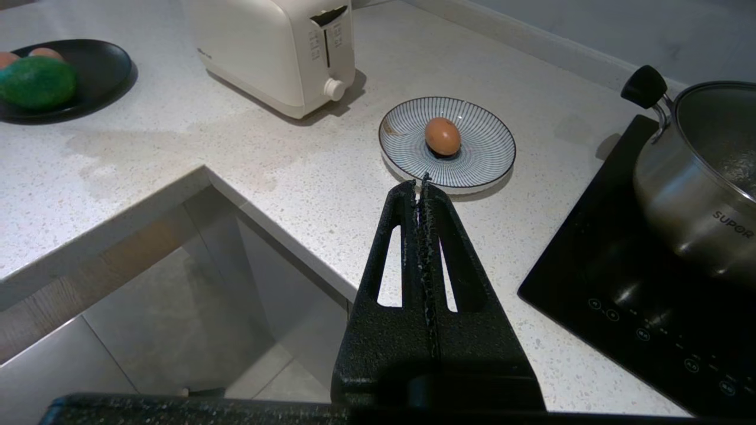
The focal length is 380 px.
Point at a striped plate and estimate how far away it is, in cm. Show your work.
Location: (468, 173)
Opposite edges: (382, 121), (511, 166)
Size in pixels = √((511 - 382)² + (166 - 121)²) = 137 px
Real size ≈ 18.3 cm
Distance = focal length × real size / size in pixels = 380 × 18.3 / 137 = 50.8 cm
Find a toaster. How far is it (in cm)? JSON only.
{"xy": [274, 43], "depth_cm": 45.0}
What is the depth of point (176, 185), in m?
0.473
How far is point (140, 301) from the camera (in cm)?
129.8
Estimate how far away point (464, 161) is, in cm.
51.2
